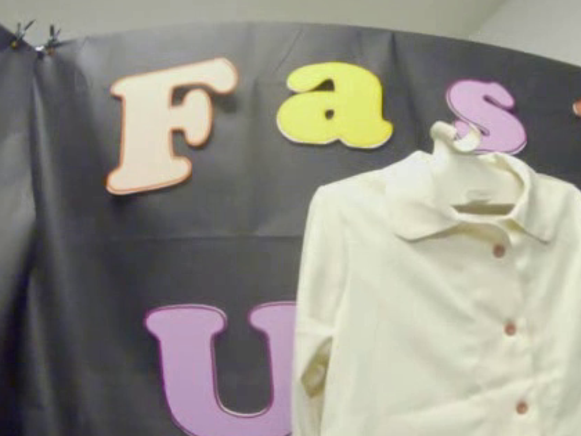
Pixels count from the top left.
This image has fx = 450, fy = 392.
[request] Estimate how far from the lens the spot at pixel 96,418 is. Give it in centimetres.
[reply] It's about 66.5 cm away.
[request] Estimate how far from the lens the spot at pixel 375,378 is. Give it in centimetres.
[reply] It's about 39.2 cm away.
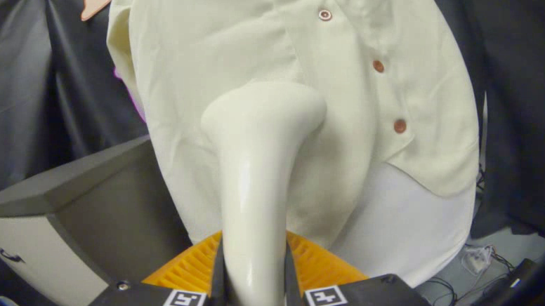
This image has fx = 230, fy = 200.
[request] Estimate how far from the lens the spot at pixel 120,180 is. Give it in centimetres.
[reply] It's about 16.6 cm away.
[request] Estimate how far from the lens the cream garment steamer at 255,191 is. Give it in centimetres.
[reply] It's about 12.2 cm away.
